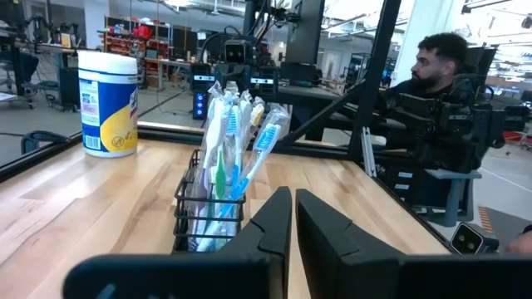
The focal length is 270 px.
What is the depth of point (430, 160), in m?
0.812
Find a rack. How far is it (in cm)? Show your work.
Pixel: (184, 215)
Opposite edges: (177, 201), (242, 203)
Apparent size = sqrt((242 - 177)^2 + (203 - 201)^2) = 65 px
Actual size: about 7.0 cm
Distance from the camera = focal length * actual size / apparent size = 270 * 7.0 / 65 = 29.1 cm
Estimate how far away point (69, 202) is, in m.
0.388
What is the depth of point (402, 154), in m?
0.801
